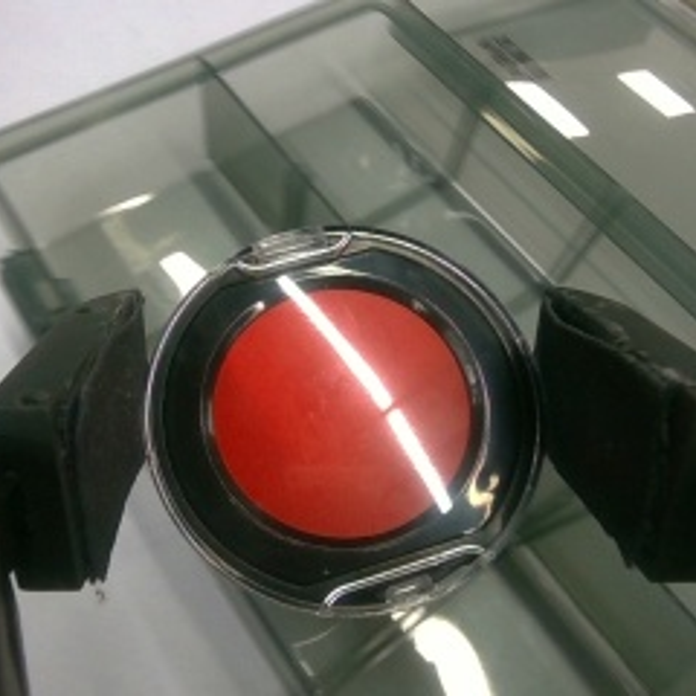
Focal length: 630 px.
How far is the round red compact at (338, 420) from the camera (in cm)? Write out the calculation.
True size ~ 5.4 cm
Endpoints: (146, 420), (537, 420)
Apparent size = 537 - 146 = 391 px
Distance from the camera = focal length * true size / apparent size = 630 * 5.4 / 391 = 8.7 cm
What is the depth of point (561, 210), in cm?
20.1
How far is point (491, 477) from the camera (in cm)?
8.5
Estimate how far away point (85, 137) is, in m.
0.211
